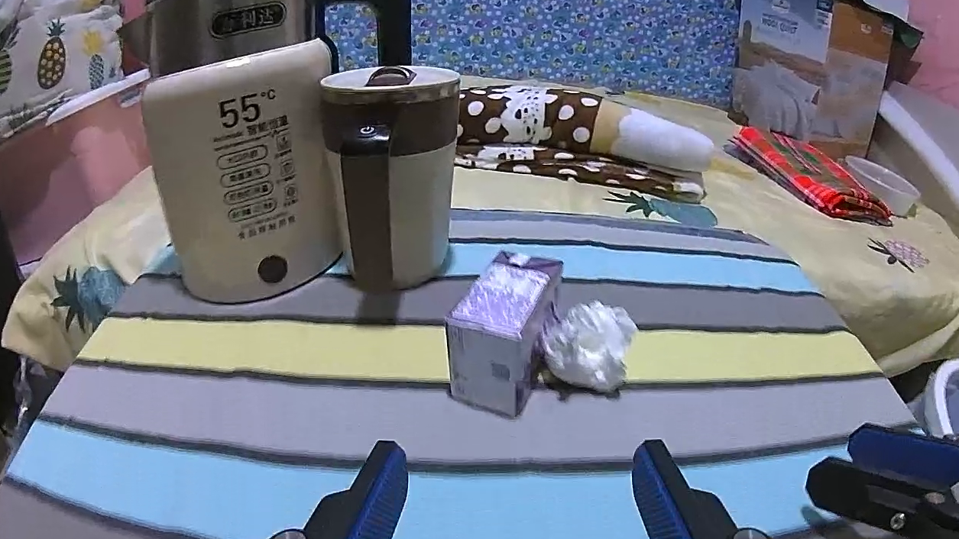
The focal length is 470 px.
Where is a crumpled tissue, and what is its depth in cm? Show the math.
Location: (591, 344)
Edge pixels: (575, 388), (596, 301)
Size in pixels = √((596 - 575)² + (388 - 301)²) = 89 px
Physical size ≈ 4.6 cm
Distance = focal length × physical size / size in pixels = 470 × 4.6 / 89 = 24.3 cm
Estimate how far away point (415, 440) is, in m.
0.212
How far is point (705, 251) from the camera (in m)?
0.392
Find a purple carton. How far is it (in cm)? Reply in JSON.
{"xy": [501, 334], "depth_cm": 20.2}
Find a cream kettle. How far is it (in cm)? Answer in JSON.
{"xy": [243, 181], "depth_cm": 23.4}
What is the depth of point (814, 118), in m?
0.984
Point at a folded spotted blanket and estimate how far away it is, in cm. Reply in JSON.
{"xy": [574, 135], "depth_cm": 67.3}
